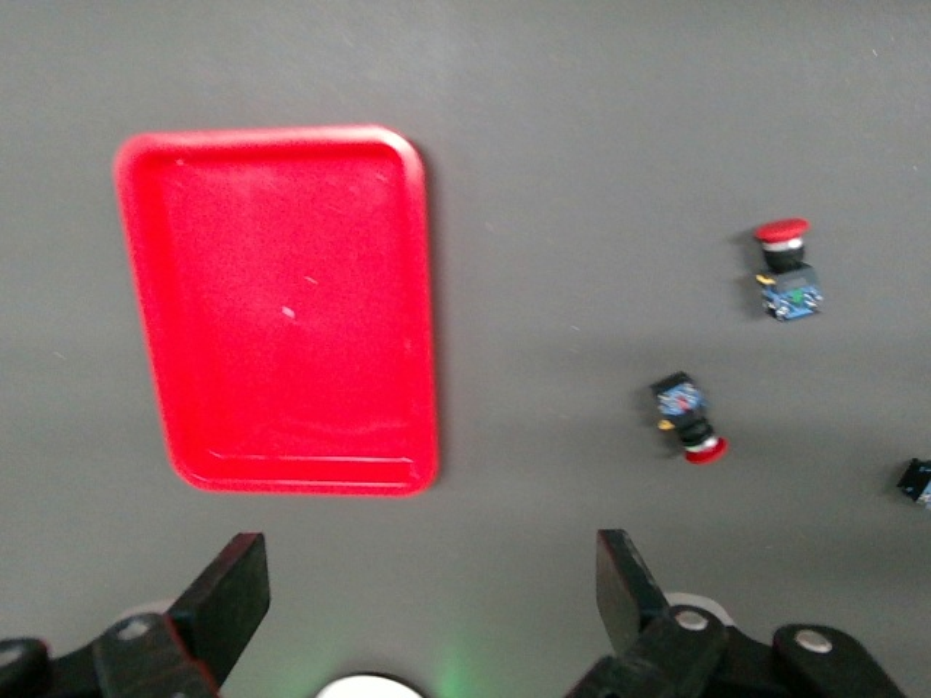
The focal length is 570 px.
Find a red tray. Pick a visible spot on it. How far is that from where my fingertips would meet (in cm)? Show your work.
Where the fingertips would meet: at (434, 568), depth ≈ 16.4 cm
Red tray: at (280, 240), depth ≈ 50.9 cm
Forward = object depth − fingertip depth = 50.9 − 16.4 = 34.5 cm
Right of the fingertips ≈ -16.2 cm
Down from the fingertips ≈ -16.6 cm
Straight-line distance = √(forward² + right² + down²) = √(34.5² + (-16.2)² + (-16.6)²) = 41.6 cm
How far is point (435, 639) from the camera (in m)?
0.620
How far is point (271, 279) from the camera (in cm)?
52.0
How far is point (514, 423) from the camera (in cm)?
53.9
